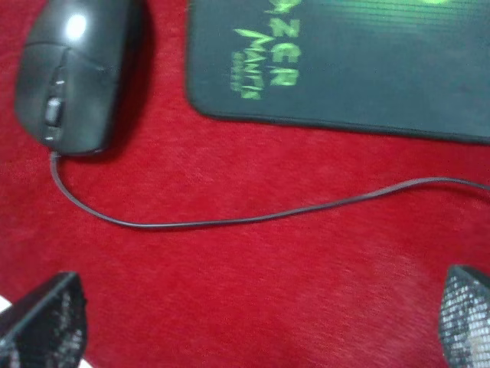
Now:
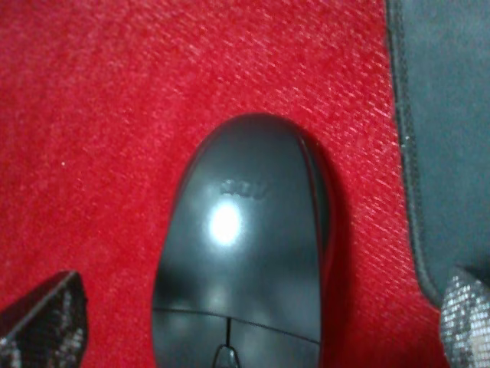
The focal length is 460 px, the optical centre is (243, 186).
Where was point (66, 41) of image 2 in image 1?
out of view
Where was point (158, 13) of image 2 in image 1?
out of view
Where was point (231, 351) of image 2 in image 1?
[67, 68]
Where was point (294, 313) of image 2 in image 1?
[108, 54]
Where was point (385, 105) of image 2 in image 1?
out of view
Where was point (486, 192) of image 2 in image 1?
[228, 43]
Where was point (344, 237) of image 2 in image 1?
[154, 55]
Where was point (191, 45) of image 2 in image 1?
out of view
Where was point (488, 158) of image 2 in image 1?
[232, 24]
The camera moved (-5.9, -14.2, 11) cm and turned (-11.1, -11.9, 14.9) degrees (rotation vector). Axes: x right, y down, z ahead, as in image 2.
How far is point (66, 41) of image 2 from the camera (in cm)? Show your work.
Same point in image 1: out of view, so can't triangulate
Depth by eye ≈ 16.3 cm
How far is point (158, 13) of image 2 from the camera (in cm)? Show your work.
Same point in image 1: out of view, so can't triangulate
Depth by eye ≈ 15.5 cm
